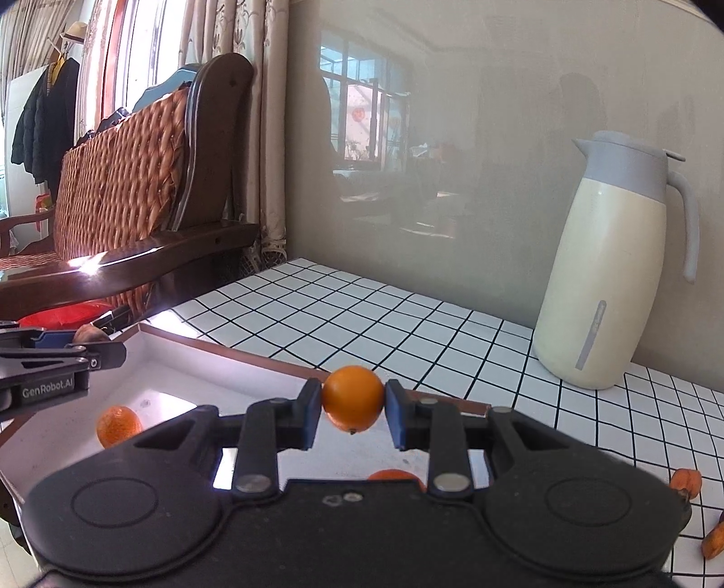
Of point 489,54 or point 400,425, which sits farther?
point 489,54

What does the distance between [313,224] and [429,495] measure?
2.007ft

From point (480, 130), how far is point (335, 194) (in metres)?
0.28

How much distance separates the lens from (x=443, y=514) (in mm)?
49

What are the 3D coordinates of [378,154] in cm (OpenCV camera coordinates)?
(3.9, -24.9, 50.6)

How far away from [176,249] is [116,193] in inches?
16.11

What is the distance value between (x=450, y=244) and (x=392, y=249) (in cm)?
10.2

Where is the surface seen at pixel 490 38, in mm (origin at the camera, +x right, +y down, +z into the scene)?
(193, -383, 336)

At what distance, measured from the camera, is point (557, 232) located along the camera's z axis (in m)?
0.39

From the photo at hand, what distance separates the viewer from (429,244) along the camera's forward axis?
0.51 m

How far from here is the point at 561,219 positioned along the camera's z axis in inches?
15.08

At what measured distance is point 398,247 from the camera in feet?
1.78

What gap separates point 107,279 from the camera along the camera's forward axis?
14.89 inches

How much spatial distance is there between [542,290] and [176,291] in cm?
58.0

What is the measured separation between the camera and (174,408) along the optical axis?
0.842 ft

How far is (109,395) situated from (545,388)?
442mm

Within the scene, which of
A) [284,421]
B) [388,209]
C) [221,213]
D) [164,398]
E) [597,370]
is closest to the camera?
[284,421]

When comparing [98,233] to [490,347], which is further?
[98,233]

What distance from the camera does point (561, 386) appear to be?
1.031 ft

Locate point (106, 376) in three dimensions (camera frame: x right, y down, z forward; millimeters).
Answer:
(-235, 65, 252)

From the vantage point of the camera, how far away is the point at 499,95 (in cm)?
36.8

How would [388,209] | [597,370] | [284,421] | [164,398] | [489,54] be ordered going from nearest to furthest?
[284,421] < [164,398] < [597,370] < [489,54] < [388,209]
